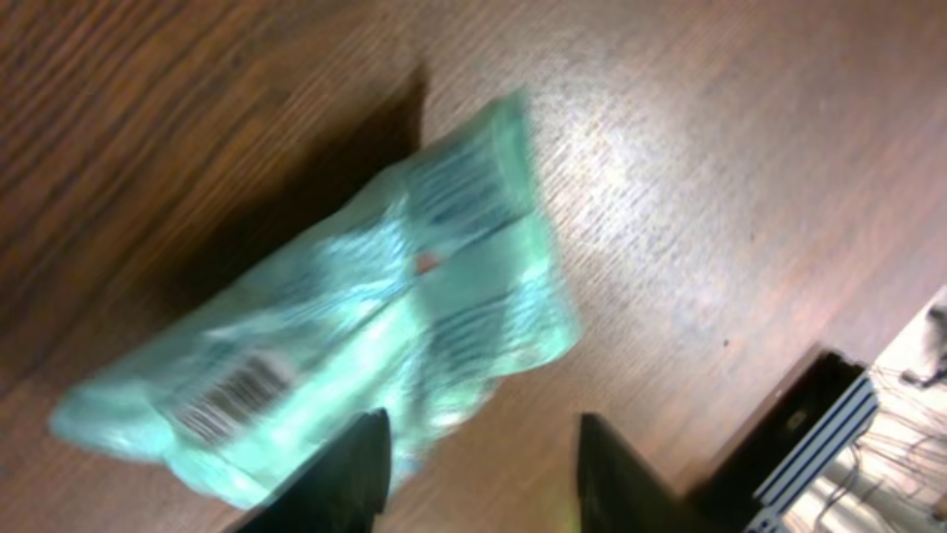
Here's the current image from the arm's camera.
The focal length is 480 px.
Q: If a cover slid in from the right edge of the image, would the barcode be hidden before or after the teal plastic packet near (406, 305)? Answer in JSON.
A: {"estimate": "after"}
Q: Someone behind the camera is looking at the barcode. Which way should they turn their head to see the teal plastic packet near (406, 305), right or left? Answer in JSON.
A: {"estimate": "right"}
